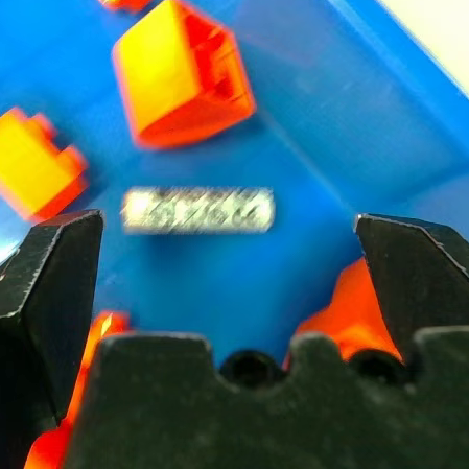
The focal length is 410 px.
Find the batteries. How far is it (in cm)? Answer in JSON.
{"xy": [197, 210], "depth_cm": 13.5}
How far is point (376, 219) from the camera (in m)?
0.094
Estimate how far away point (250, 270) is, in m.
0.141
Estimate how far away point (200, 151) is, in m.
0.146
